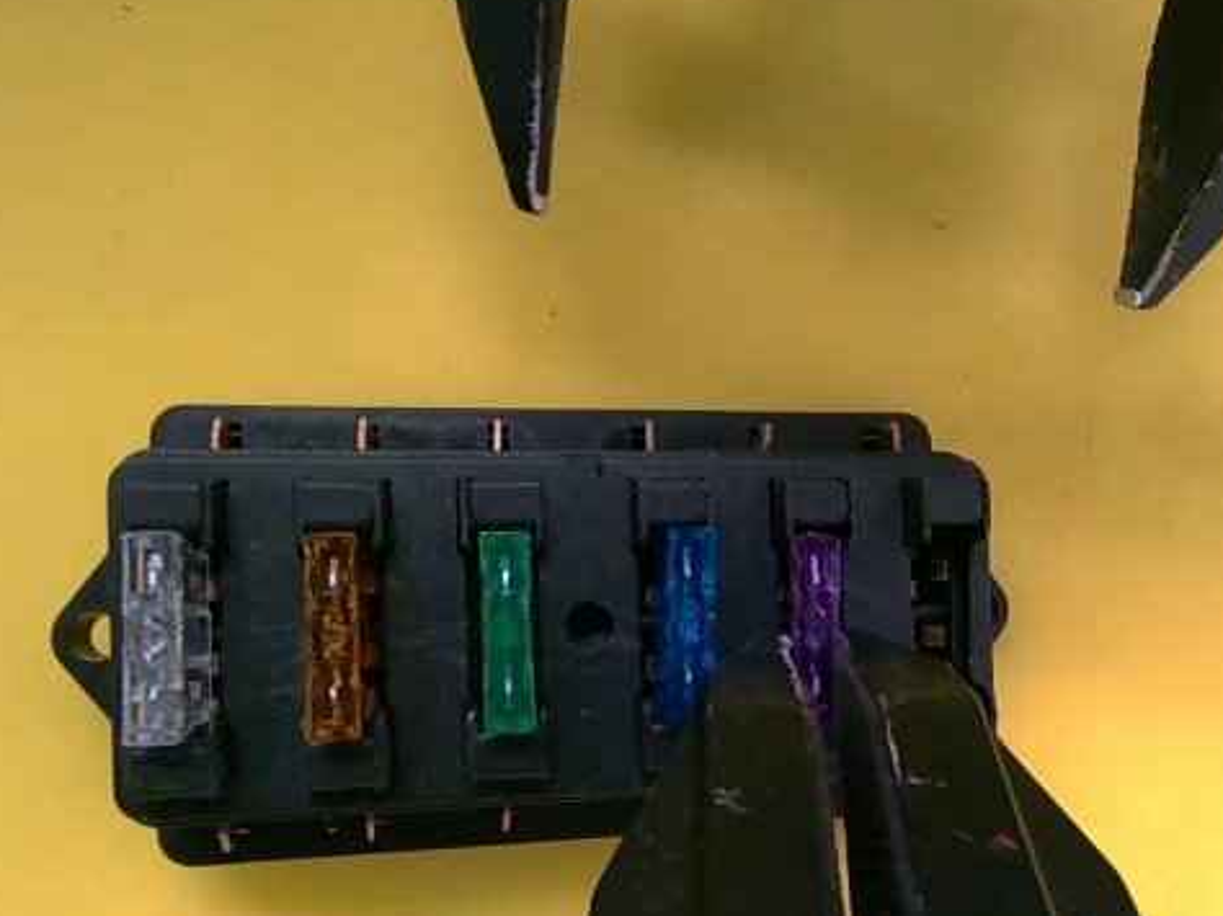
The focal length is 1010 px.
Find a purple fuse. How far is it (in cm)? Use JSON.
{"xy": [814, 553], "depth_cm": 11.3}
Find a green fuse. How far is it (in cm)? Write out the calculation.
Position in the image: (504, 553)
Endpoints: (505, 532), (511, 733)
Apparent size = √((511 − 505)² + (733 − 532)²) = 201 px
Real size ≈ 2.2 cm
Depth = focal length × real size / apparent size = 1010 × 2.2 / 201 = 11.1 cm
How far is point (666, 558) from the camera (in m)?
0.113
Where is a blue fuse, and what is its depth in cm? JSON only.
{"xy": [687, 566], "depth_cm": 11.2}
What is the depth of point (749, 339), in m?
0.139
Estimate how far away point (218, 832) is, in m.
0.110
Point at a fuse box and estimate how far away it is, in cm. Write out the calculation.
Position in the image: (406, 630)
Endpoints: (55, 634), (997, 634)
Apparent size = 997 − 55 = 942 px
Real size ≈ 11.0 cm
Depth = focal length × real size / apparent size = 1010 × 11.0 / 942 = 11.8 cm
